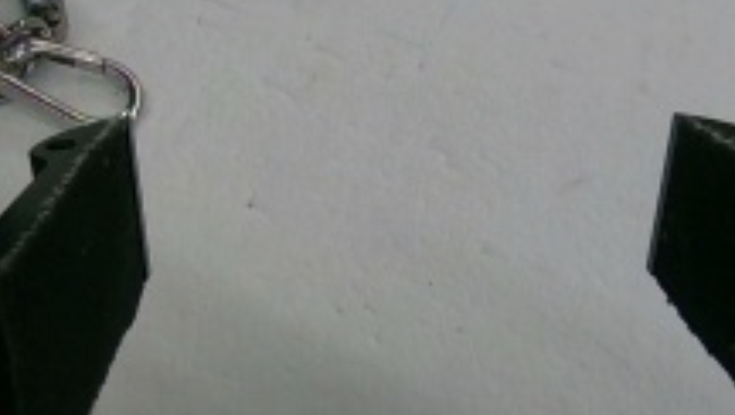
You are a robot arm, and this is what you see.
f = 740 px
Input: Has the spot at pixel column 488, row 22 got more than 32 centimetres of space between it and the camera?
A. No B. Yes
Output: A
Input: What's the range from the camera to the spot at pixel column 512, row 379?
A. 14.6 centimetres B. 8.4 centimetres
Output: A
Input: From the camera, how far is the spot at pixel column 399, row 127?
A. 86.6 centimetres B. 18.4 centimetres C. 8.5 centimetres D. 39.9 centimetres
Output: B
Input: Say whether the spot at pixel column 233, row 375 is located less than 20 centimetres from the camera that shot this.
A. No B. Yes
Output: B
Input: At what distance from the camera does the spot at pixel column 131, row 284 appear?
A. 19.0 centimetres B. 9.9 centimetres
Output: B
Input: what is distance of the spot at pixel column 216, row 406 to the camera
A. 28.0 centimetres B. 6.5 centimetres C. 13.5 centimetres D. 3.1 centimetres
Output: C
